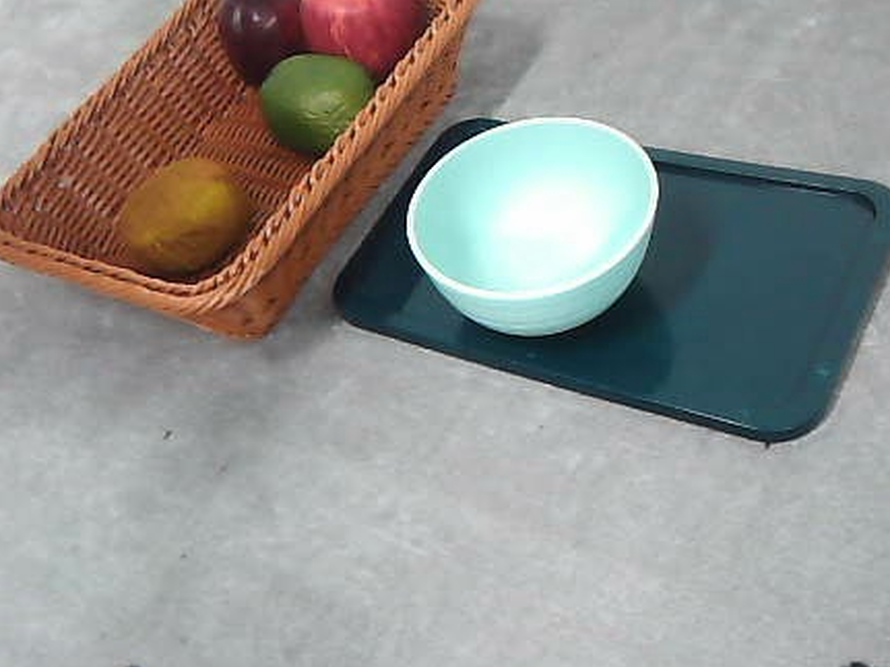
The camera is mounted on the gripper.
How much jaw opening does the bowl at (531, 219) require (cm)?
11.6 cm, roughly.
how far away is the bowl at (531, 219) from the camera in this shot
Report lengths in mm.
It's about 493 mm away.
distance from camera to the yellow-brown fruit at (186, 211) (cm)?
It's about 50.1 cm away.
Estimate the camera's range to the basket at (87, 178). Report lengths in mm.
It's about 555 mm away.
